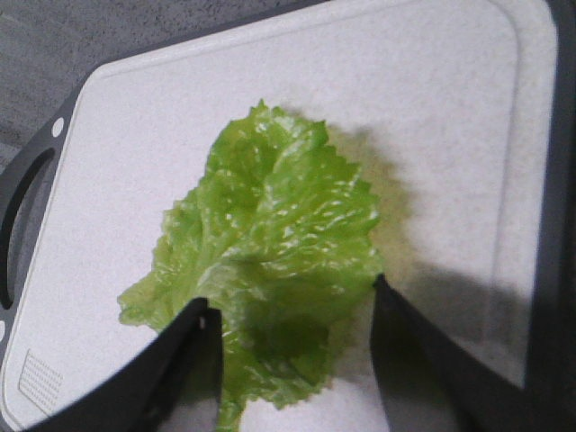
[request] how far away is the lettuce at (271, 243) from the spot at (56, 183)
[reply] 9.2 in
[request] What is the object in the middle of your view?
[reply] It is a green lettuce leaf.
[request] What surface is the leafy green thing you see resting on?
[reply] A white cutting board with dark edges
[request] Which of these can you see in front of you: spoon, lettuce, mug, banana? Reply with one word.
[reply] Lettuce
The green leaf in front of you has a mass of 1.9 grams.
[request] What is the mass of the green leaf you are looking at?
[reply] The green leaf has a mass of 1.9 grams.
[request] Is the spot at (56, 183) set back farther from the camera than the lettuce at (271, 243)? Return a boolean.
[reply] True
